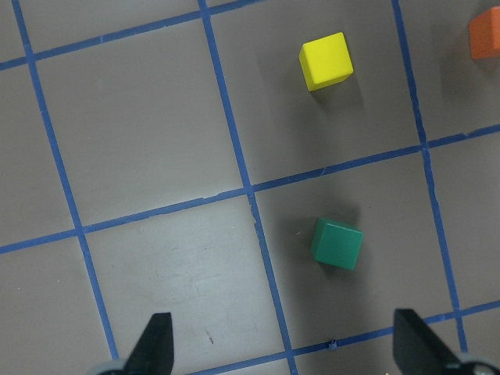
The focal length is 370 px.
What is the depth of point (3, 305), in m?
0.516
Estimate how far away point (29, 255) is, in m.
0.506
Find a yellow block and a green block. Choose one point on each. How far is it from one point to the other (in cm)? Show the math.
Yellow block: pixel (325, 62), depth ≈ 42.8 cm
Green block: pixel (338, 244), depth ≈ 44.6 cm
Difference across the image ≈ 21.7 cm
Depth difference = 44.6 − 42.8 = 1.8 cm
Distance = √(difference across the image² + depth difference²) = √(21.7² + 1.8²) = 21.8 cm
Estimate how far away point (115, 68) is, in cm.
47.1
